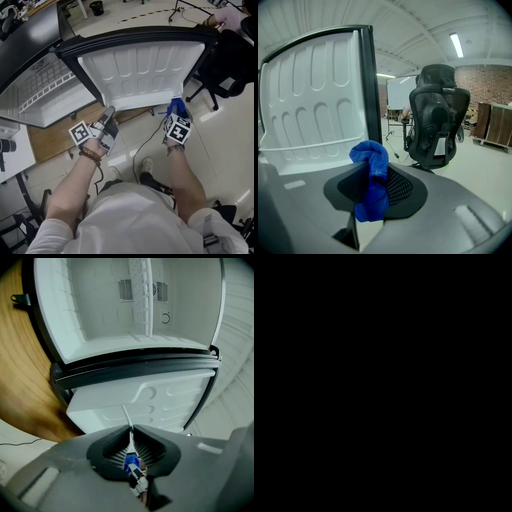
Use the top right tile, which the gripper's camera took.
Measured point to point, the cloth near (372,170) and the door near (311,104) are 7.8 in apart.
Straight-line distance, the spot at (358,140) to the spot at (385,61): 137.2 in.
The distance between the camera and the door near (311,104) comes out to 5.0 in.
